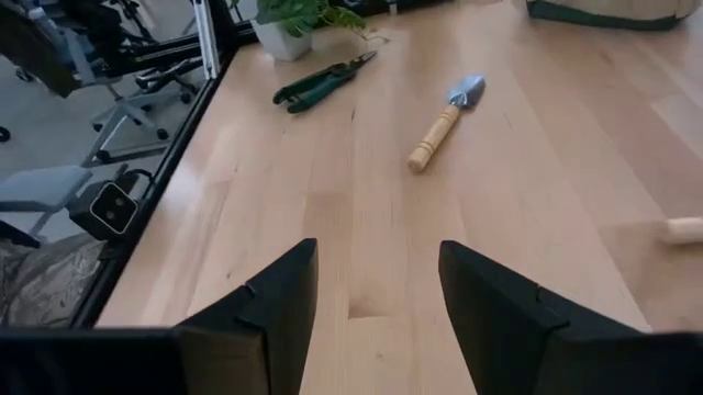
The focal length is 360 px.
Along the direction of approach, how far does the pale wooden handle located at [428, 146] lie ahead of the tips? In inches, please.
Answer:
9.5 in
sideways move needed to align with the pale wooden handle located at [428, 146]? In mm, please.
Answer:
right by 64 mm
